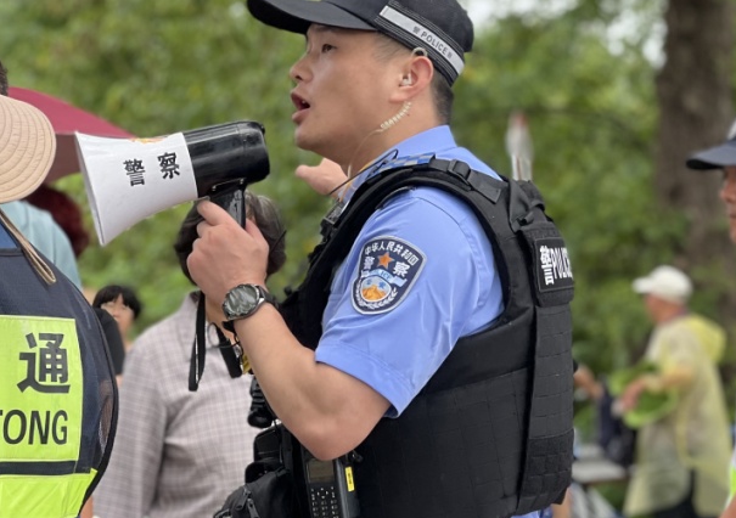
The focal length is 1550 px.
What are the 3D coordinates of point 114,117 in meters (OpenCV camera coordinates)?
(-2.54, -1.42, 15.77)

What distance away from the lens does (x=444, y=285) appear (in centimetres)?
244

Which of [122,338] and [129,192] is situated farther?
[122,338]

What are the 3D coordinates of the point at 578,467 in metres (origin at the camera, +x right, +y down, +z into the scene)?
(1.78, 1.76, 12.99)

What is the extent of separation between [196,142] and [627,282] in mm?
12227

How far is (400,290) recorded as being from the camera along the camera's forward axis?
2414 mm

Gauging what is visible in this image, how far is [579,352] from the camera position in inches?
603

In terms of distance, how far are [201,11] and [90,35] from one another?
327 centimetres

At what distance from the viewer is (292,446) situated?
8.55ft

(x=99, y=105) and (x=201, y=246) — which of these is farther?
(x=99, y=105)

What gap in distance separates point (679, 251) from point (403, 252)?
38.8 ft

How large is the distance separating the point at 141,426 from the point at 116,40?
40.8 ft

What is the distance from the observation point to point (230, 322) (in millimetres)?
2486

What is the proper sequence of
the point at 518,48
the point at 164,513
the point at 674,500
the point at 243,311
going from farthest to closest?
the point at 518,48 → the point at 674,500 → the point at 164,513 → the point at 243,311

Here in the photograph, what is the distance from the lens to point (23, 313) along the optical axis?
7.27 feet

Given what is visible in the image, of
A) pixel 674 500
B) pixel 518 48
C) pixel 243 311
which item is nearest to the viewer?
pixel 243 311

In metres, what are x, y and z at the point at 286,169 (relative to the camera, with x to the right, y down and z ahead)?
(-0.72, -0.79, 13.86)

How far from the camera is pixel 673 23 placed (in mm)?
13954

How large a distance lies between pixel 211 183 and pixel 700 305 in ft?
37.5

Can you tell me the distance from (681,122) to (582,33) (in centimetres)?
169

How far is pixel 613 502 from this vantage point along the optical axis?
14.1 metres

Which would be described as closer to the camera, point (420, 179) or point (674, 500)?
point (420, 179)

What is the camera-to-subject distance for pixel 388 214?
8.23 ft
